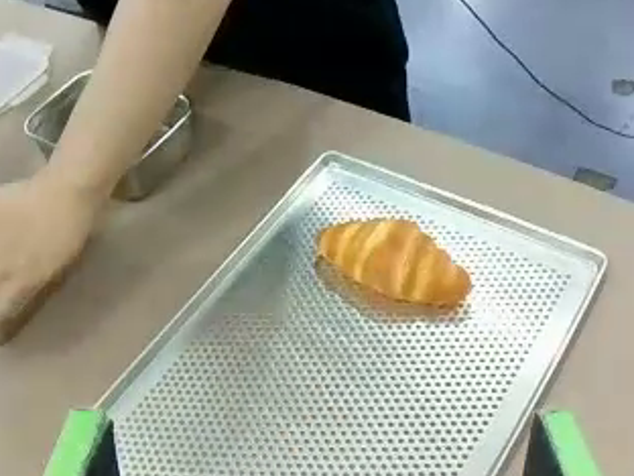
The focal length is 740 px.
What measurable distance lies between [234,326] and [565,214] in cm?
32.4

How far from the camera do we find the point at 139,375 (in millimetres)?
623

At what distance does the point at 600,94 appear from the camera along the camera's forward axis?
2068 mm

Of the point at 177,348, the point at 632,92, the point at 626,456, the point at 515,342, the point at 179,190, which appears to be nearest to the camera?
the point at 626,456

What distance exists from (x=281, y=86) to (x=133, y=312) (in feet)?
1.096

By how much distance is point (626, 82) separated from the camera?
209.4 cm

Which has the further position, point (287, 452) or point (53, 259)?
point (53, 259)

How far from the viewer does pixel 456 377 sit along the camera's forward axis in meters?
0.579

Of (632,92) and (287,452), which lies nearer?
(287,452)

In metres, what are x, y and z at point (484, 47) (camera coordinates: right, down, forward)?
(0.541, -0.611, 2.289)

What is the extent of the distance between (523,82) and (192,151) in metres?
1.599

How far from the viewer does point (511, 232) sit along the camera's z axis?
2.183ft

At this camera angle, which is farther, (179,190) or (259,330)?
(179,190)

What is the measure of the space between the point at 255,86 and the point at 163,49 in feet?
0.947

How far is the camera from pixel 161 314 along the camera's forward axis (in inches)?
26.19

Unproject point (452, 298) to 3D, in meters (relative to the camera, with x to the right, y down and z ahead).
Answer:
(0.112, 0.050, 0.606)

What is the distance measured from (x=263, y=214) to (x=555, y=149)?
4.683 ft

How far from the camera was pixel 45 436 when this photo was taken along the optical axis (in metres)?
0.595

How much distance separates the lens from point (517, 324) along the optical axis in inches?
23.70

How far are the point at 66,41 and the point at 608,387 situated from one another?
0.845m

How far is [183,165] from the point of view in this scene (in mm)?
791

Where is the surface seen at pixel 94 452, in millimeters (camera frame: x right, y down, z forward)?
(-38, 37, 120)

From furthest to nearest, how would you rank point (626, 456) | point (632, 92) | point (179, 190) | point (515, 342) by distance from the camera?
point (632, 92) → point (179, 190) → point (515, 342) → point (626, 456)
